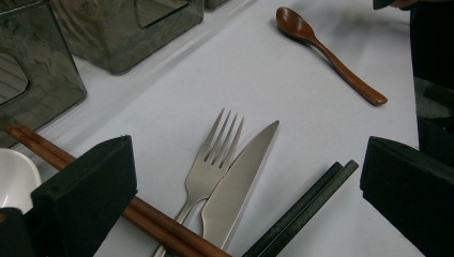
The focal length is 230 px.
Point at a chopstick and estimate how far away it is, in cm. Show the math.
Location: (281, 232)
Opposite edges: (294, 204), (308, 218)
Apparent span = √((308 − 294)² + (218 − 204)²) = 20 px
True span ≈ 1.2 cm
Depth = focal length × true span / apparent span = 230 × 1.2 / 20 = 13.8 cm
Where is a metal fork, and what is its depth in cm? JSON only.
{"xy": [213, 159], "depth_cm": 16.5}
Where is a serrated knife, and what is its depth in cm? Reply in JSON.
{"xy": [221, 211], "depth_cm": 13.8}
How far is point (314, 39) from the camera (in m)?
0.278
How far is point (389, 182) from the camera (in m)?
0.073
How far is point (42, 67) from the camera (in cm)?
14.7
